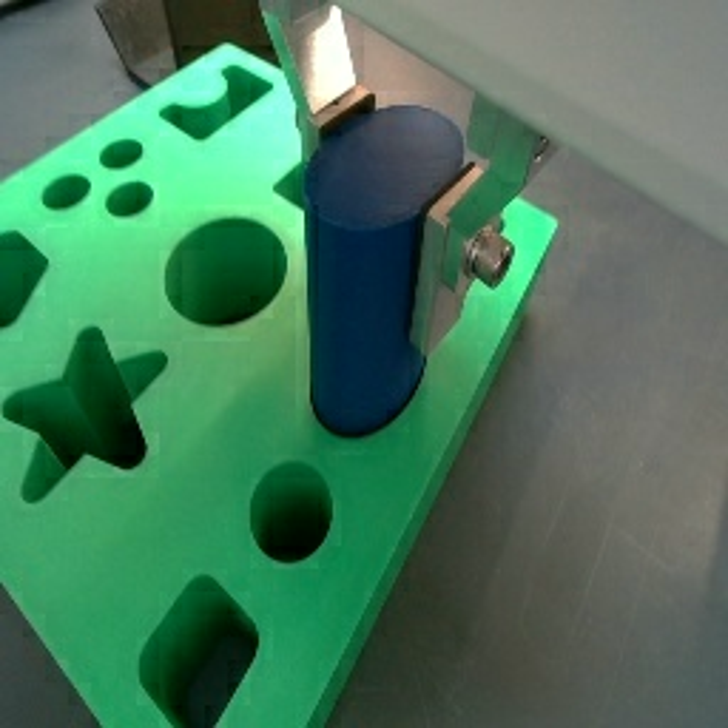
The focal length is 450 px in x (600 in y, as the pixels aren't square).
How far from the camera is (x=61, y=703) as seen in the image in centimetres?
15.9

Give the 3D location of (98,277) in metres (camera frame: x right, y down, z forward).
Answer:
(-0.110, -0.029, 0.189)

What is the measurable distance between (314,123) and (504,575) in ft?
0.503

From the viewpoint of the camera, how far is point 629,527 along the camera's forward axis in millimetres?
201

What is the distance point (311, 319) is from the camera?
5.42 inches

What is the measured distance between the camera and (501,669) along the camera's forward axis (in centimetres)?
17.1

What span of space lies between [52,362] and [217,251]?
80 millimetres

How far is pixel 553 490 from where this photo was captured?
208 millimetres

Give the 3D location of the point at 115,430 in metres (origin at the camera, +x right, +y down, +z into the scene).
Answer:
(-0.107, 0.021, 0.196)

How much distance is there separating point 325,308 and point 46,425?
0.126 meters

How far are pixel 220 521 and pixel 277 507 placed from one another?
0.023m

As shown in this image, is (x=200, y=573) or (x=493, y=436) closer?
(x=200, y=573)

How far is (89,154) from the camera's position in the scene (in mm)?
228

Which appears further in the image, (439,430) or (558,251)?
(558,251)

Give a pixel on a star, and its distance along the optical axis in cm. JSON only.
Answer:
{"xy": [78, 408], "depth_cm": 17.6}

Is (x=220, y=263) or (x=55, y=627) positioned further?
(x=220, y=263)

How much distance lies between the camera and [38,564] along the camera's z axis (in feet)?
0.437

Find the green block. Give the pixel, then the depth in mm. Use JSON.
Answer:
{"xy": [203, 487], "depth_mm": 147}

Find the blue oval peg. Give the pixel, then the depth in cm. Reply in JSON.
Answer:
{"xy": [371, 288], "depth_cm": 11.9}

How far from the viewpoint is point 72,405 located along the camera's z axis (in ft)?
0.569
